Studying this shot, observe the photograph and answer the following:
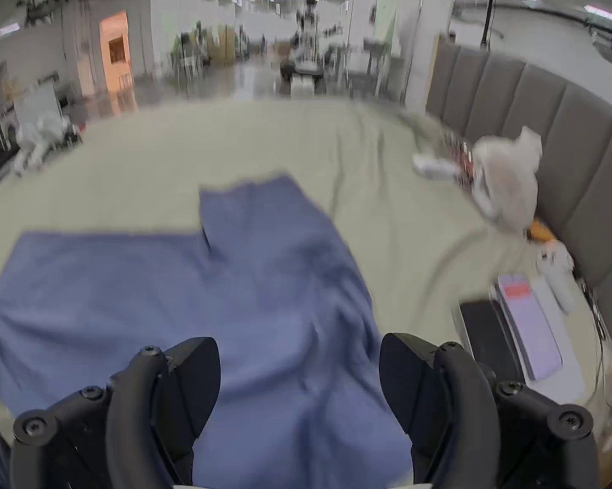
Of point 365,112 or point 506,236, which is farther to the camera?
point 365,112

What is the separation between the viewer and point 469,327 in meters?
0.235

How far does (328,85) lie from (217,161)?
146.09 inches

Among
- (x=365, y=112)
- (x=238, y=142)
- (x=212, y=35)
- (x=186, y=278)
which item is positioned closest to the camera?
(x=186, y=278)

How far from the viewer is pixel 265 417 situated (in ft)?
0.572

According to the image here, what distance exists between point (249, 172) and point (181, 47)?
6374 mm

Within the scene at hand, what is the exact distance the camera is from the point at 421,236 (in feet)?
1.124

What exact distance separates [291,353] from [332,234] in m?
0.166

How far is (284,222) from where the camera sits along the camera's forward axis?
1.098 ft

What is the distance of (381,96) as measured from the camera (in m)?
3.169

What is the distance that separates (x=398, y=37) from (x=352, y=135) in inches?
138.03

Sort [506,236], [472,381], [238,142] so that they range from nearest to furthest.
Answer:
1. [472,381]
2. [506,236]
3. [238,142]

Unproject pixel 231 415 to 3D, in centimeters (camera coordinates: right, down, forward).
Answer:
(-6.5, 15.3, 17.2)

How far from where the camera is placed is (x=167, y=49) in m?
4.102

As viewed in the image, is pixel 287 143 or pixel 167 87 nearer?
pixel 287 143

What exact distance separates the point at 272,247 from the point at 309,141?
0.358m

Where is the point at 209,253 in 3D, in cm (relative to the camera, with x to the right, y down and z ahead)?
(-12.5, 1.3, 29.3)

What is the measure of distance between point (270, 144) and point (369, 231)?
1.082ft

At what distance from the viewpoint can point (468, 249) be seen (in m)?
0.332

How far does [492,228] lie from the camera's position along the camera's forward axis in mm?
375

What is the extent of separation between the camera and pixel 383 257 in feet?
1.020

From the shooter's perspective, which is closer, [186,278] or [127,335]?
[127,335]

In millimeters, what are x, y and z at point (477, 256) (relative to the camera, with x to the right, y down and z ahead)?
(277, 23, 323)
